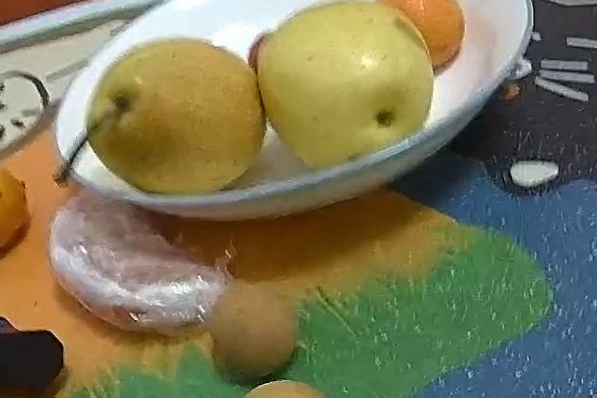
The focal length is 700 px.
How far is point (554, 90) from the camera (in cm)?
27.8
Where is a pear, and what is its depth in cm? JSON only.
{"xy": [176, 120], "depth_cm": 22.1}
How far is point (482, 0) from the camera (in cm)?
28.3
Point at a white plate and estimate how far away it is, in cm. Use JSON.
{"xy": [243, 1], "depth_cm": 35.9}
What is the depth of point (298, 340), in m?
0.222
